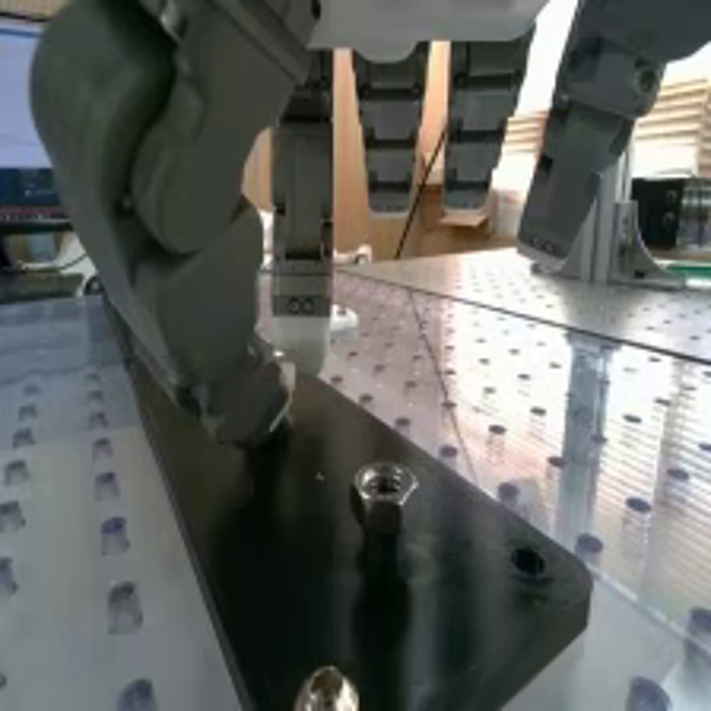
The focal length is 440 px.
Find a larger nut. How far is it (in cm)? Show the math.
Position in the image: (382, 493)
Opposite edges: (353, 498), (407, 498)
Apparent size = 407 - 353 = 54 px
Physical size: about 1.1 cm
Depth = focal length * physical size / apparent size = 440 * 1.1 / 54 = 9.0 cm
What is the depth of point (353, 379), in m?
0.21
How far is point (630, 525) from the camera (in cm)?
11.4
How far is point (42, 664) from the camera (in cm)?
8.2
